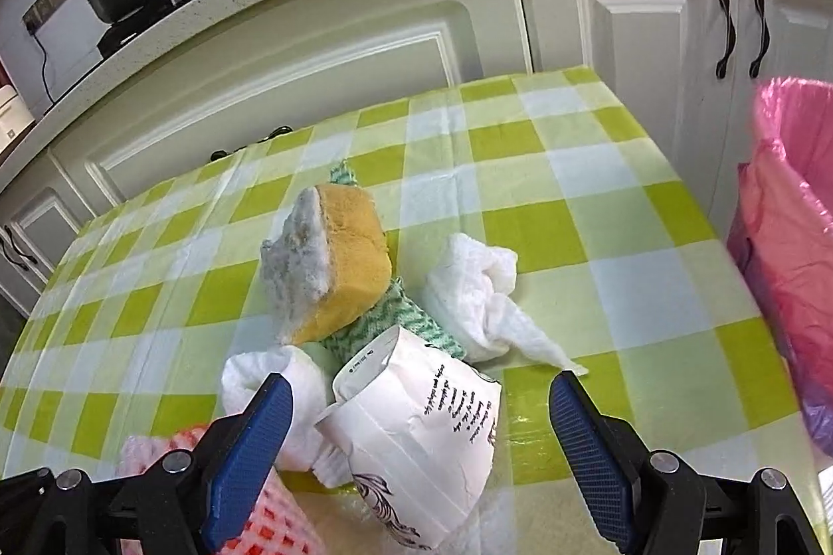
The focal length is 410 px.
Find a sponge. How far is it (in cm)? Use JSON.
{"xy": [327, 267], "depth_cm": 14.3}
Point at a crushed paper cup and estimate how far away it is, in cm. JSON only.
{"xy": [412, 417], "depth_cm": 12.7}
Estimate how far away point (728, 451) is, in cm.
13.0
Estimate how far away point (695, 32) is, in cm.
35.3
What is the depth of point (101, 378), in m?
0.268
